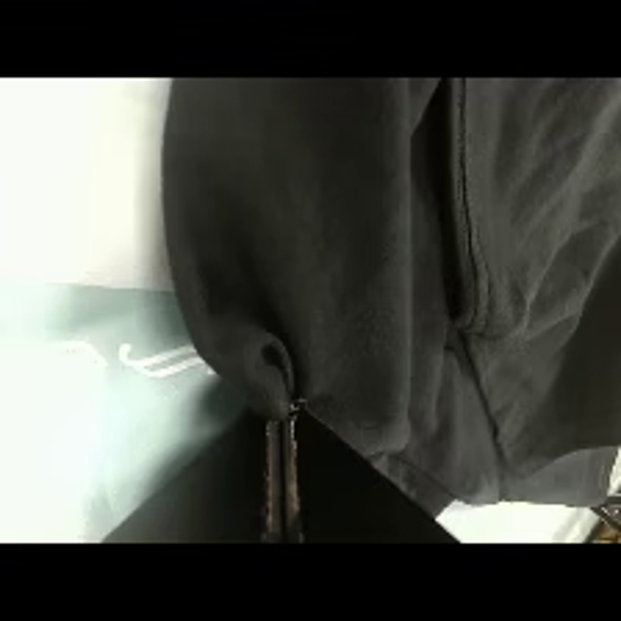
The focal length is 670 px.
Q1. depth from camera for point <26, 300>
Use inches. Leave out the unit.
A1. 5.6

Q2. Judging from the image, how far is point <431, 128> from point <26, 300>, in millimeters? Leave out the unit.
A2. 135

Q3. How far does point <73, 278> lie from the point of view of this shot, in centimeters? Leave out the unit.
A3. 14.6

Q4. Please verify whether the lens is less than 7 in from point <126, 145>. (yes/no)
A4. yes

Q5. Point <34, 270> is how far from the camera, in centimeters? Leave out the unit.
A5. 14.0

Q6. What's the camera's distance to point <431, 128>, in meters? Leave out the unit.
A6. 0.211

